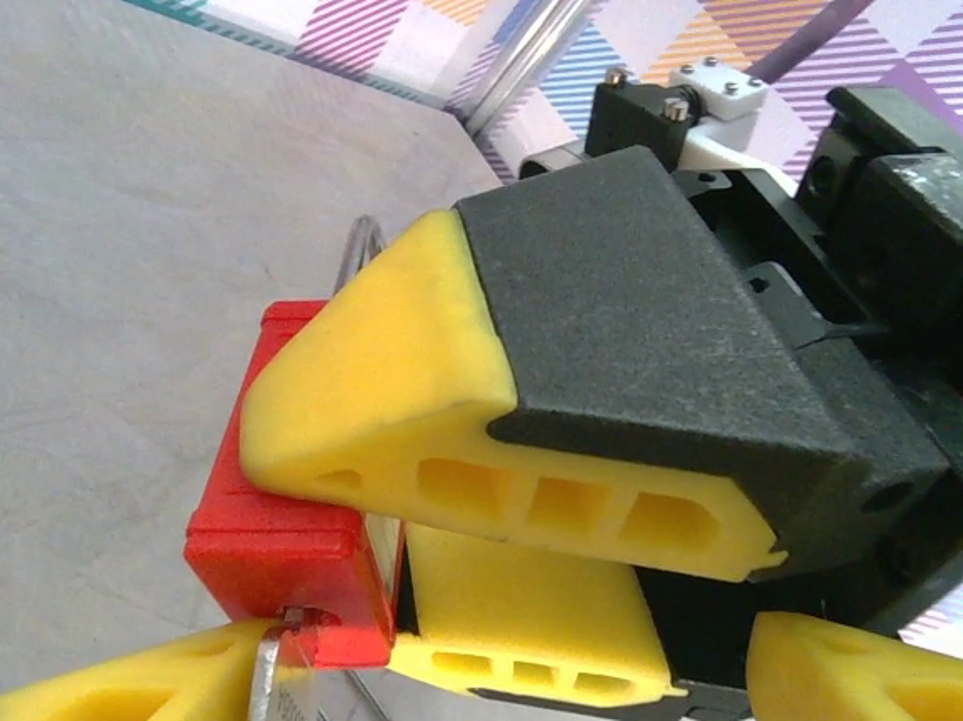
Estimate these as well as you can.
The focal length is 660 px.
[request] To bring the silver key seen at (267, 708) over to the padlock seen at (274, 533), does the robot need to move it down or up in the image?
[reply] up
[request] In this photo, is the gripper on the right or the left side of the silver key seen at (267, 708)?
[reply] right
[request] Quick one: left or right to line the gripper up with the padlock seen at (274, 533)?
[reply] left
